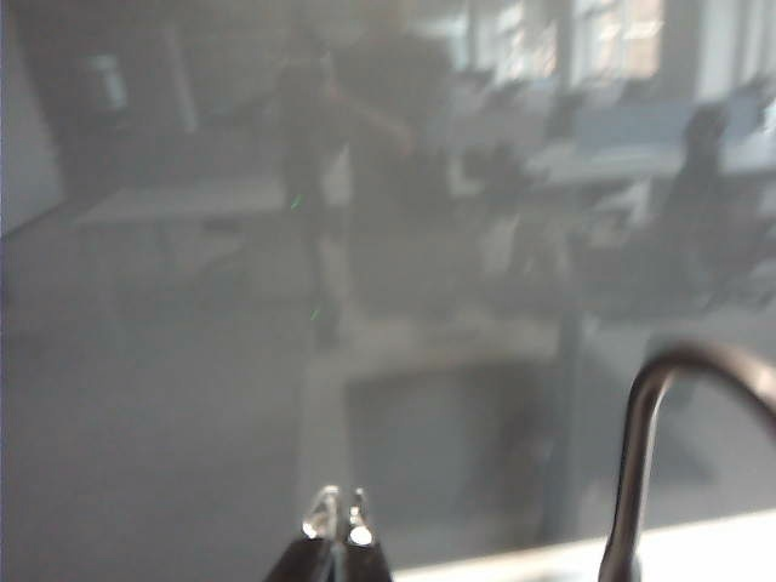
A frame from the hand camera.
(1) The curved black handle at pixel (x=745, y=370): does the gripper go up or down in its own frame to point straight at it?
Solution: Go down.
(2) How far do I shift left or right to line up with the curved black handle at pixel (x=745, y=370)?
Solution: It comes to 8.3 in right.
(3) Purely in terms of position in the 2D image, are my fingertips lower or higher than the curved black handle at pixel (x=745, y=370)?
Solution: In the 2D image, the fingertips appear lower than the curved black handle at pixel (x=745, y=370).
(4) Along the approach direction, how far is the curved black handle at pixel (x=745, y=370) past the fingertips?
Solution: Around 7.8 in to go.
